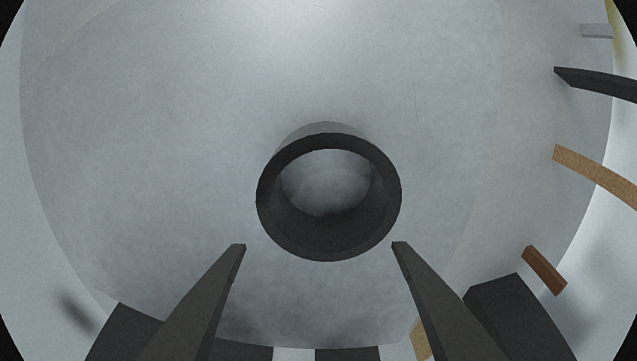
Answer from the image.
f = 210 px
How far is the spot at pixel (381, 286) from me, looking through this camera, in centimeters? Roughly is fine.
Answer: 24 cm from the camera.
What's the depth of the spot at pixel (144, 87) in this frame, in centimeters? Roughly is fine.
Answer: I'd say 14 cm.
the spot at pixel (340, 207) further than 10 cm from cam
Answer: yes
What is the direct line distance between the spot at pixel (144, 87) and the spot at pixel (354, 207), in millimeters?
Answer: I get 227 mm.
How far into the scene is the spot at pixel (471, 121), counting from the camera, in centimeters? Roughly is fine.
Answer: Close to 16 cm.
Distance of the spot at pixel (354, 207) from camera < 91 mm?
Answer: no
